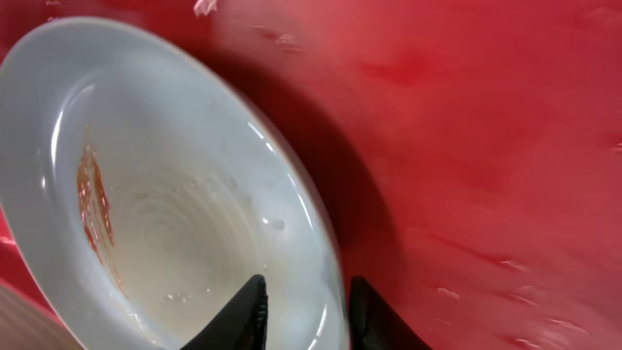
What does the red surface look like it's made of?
It looks like a smooth, shiny material such as plastic or a glossy coating, though the photo alone can't confirm it.

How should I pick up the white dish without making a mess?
Grip it firmly by the rim and keep it level, since it looks wet and could be slippery or drip.

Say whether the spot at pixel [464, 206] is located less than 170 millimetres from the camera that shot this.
yes

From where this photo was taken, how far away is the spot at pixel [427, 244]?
96 millimetres

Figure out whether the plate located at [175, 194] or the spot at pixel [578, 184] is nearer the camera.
the spot at pixel [578, 184]

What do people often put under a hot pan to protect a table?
A trivet

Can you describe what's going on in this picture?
A white dish with reddish-brown smears and a wet-looking inside is on a glossy red surface. Two dark gripper tips are at the bottom edge of the view, one on each side of the dish's rim.

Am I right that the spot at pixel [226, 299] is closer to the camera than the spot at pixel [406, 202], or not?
no

